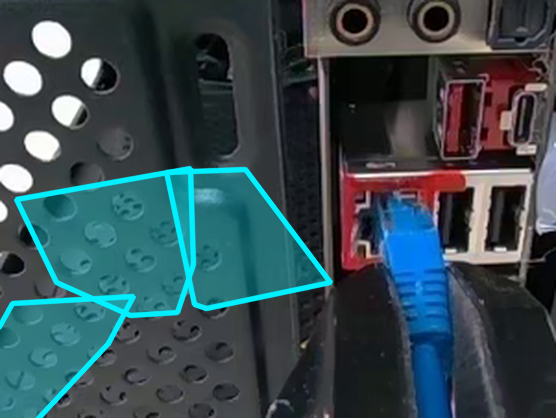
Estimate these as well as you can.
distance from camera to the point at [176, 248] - 12.2 centimeters.
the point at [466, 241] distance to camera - 13.2 centimeters.
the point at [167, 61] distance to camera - 10.7 centimeters.
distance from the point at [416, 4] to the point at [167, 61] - 3.7 centimeters.
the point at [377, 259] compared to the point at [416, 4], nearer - The point at [416, 4].
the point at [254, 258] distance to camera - 12.4 centimeters.
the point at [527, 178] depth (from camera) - 12.3 centimeters.
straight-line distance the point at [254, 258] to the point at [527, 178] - 4.9 centimeters.
